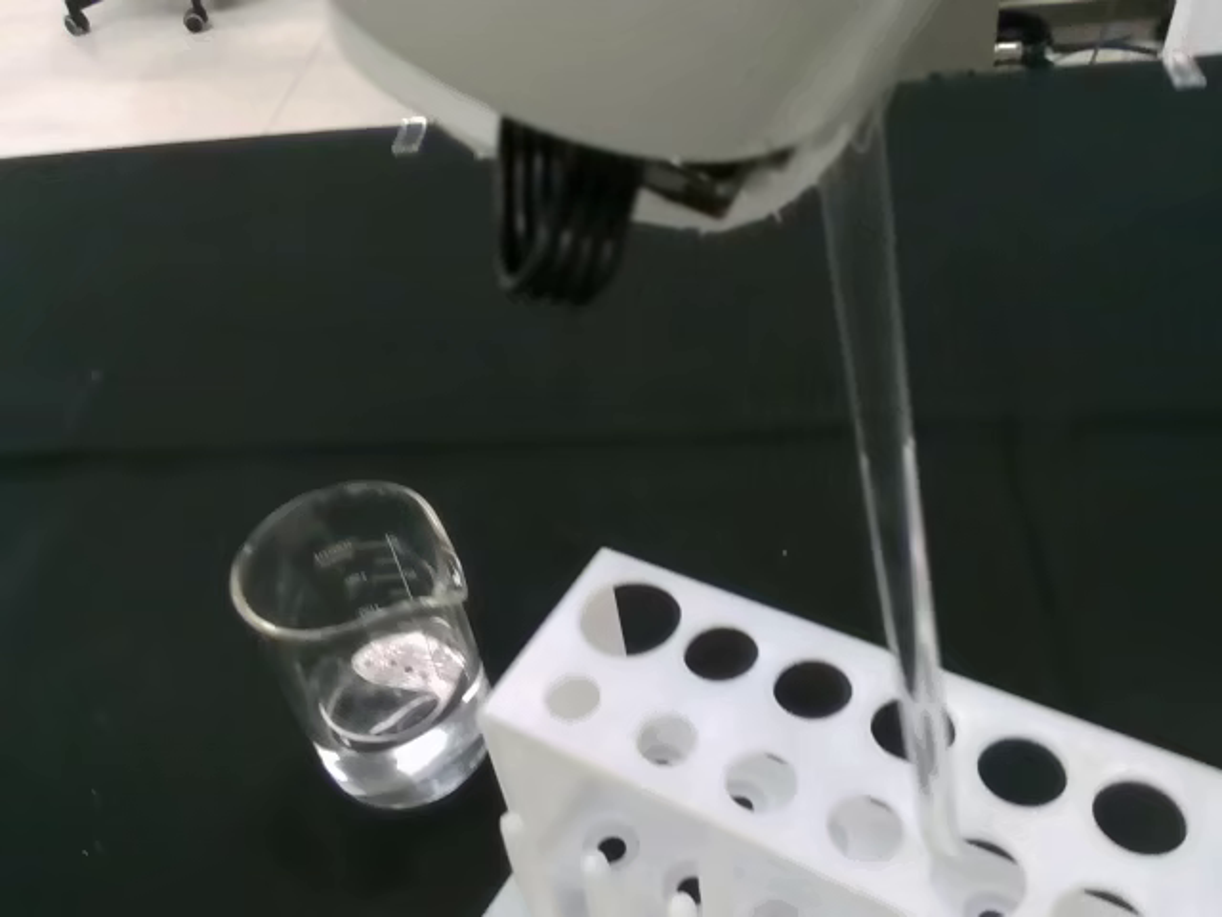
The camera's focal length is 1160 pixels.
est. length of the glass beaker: 12 cm
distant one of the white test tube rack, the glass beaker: the glass beaker
